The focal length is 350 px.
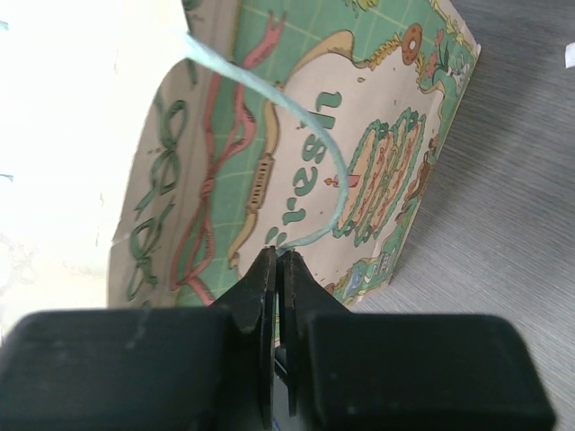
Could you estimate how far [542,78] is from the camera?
23.7 centimetres

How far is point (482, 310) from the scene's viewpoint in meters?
0.274

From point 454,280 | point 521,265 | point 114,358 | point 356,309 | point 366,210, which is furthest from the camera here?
point 356,309

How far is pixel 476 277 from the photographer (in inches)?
10.79

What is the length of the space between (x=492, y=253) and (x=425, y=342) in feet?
0.896

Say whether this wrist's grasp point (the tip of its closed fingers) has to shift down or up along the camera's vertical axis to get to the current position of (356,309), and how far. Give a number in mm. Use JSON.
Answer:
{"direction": "down", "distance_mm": 76}

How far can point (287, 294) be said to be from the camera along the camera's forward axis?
0.095 metres

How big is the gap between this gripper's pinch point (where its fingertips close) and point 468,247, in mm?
193

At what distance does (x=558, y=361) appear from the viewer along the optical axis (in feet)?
0.799

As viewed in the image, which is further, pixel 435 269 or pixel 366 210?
pixel 435 269

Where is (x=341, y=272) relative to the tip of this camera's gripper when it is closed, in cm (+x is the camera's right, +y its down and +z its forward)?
(4.0, 2.2, 9.7)

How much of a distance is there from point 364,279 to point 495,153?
13.7 cm

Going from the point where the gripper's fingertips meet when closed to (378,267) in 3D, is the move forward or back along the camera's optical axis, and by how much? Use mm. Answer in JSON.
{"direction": "forward", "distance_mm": 146}

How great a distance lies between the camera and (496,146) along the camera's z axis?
25.8 centimetres

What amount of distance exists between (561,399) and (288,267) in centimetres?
25.4

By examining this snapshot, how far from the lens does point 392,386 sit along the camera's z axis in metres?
0.030

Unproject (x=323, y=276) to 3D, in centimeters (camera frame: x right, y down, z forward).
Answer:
(2.3, 3.9, 22.8)

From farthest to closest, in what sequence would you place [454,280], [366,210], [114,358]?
[454,280], [366,210], [114,358]

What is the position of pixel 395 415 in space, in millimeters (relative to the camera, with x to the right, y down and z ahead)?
(9, 17, 29)

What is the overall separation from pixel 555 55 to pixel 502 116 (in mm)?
46

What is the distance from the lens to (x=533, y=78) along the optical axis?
24.0cm

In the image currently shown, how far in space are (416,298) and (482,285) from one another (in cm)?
5.6

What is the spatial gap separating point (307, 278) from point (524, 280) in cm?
22.2

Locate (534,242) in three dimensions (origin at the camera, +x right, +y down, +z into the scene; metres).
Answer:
(0.174, 0.020, 0.247)

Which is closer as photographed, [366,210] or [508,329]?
[508,329]

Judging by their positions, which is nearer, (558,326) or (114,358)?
(114,358)

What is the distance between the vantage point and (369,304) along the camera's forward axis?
0.340 m
